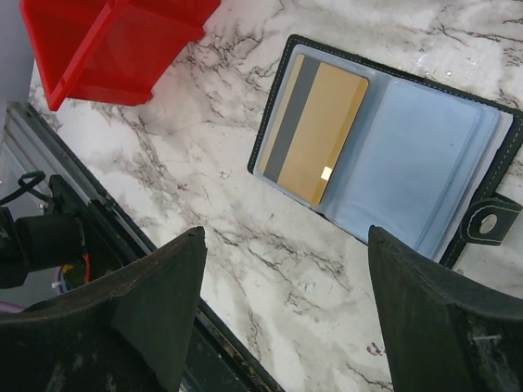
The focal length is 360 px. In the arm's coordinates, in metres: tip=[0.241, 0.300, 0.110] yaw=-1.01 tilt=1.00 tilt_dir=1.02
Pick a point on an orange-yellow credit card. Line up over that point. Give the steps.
Orange-yellow credit card: at (322, 96)
Where the gripper would land: (372, 217)
Offset right in the image ~ -0.029 m
Offset up in the image ~ 0.076 m
Image right, in the arm's axes = (cos(yaw), sin(yaw)) = (cos(-1.01), sin(-1.01)) = (0.532, -0.847)
Image up, in the arm's axes = (-sin(yaw), cos(yaw)) = (0.847, 0.532)
Move = offset right * image right + offset up * image up = -0.029 * (0.532, -0.847) + 0.076 * (0.847, 0.532) = (0.049, 0.065) m
Goal = tip + move = (0.241, 0.300) + (0.049, 0.065) = (0.290, 0.365) m
Length of the move = sqrt(0.049**2 + 0.065**2) = 0.081 m
Lined up to begin with (within 0.02 m)? 0.081 >= 0.02, so no
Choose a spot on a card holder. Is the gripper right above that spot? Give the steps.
Card holder: at (374, 144)
Where the gripper would land: (372, 217)
Offset right in the image ~ 0.003 m
Offset up in the image ~ 0.044 m
Image right, in the arm's axes = (cos(yaw), sin(yaw)) = (cos(-1.01), sin(-1.01)) = (0.532, -0.847)
Image up, in the arm's axes = (-sin(yaw), cos(yaw)) = (0.847, 0.532)
Move = offset right * image right + offset up * image up = 0.003 * (0.532, -0.847) + 0.044 * (0.847, 0.532) = (0.039, 0.021) m
Goal = tip + move = (0.241, 0.300) + (0.039, 0.021) = (0.280, 0.321) m
Length of the move = sqrt(0.039**2 + 0.021**2) = 0.044 m
Lined up (within 0.02 m)? 0.044 >= 0.02, so no
